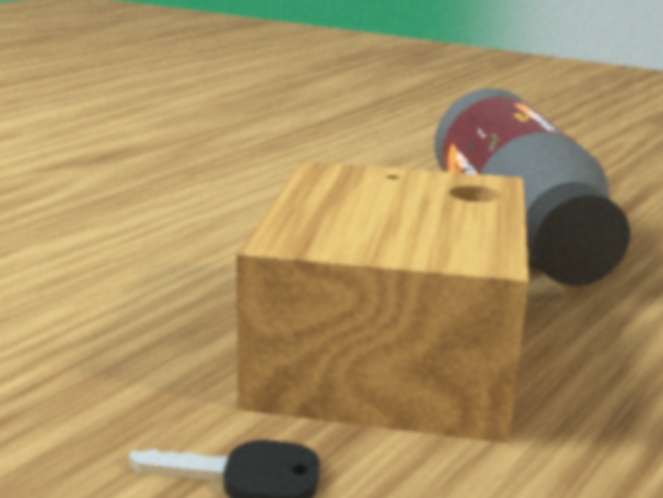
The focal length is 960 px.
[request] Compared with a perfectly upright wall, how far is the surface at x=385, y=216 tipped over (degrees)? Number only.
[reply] 90
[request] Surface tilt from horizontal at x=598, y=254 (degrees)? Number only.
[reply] 90
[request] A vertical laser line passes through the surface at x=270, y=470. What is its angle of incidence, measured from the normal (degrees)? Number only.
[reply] 0
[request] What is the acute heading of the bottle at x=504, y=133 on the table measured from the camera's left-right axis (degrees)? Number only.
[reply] 84
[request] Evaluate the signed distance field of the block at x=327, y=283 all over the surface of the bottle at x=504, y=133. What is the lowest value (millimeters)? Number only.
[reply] 7
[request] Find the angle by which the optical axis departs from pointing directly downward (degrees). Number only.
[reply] 68
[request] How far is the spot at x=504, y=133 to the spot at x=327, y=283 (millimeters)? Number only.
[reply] 141
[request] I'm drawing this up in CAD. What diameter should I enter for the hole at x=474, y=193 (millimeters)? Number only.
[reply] 15
